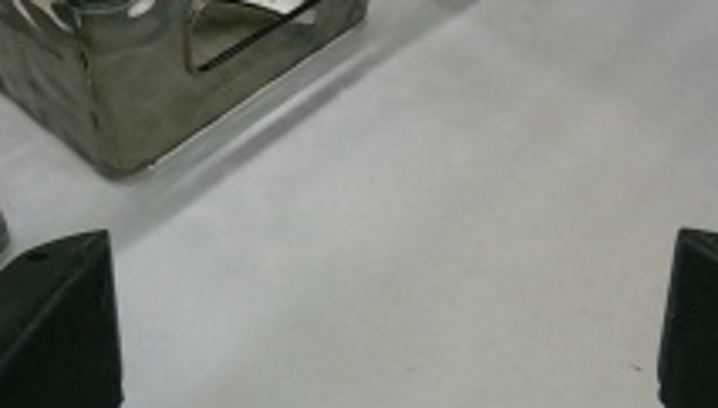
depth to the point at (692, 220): 29.3 centimeters
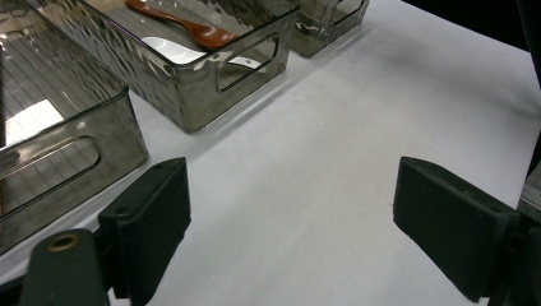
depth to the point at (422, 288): 19.8 centimeters
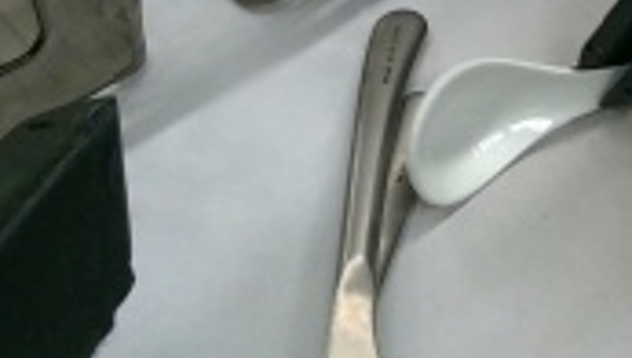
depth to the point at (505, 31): 28.2 centimeters
